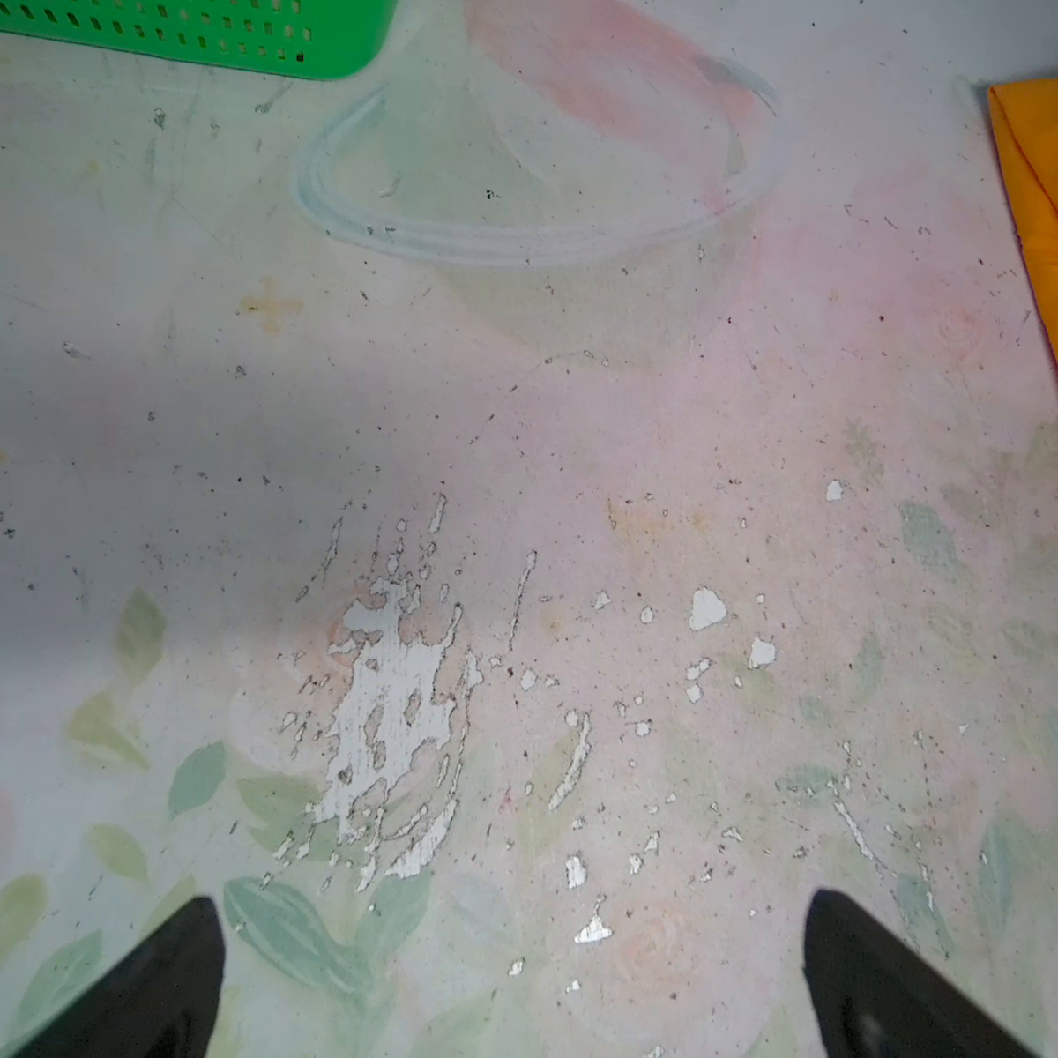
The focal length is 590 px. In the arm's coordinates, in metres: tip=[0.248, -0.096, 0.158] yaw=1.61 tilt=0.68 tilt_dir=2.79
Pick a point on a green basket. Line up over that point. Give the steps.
Green basket: pixel (301, 38)
Where the gripper would land: (395, 768)
Error right in the picture ≈ -0.046 m
Error up in the picture ≈ 0.271 m
Picture right, in the arm's axes = (cos(yaw), sin(yaw)) = (cos(1.61), sin(1.61)) = (-0.039, 0.999)
Picture up, in the arm's axes = (-sin(yaw), cos(yaw)) = (-0.999, -0.039)
Move = error right × picture right + error up × picture up = -0.046 × (-0.039, 0.999) + 0.271 × (-0.999, -0.039) = (-0.269, -0.057) m
Goal = tip + move = (0.248, -0.096) + (-0.269, -0.057) = (-0.021, -0.153) m
Length of the move = √((-0.269)² + (-0.057)²) = 0.275 m
Lined up before moving (within 0.02 m)? 0.275 ≥ 0.02, so no
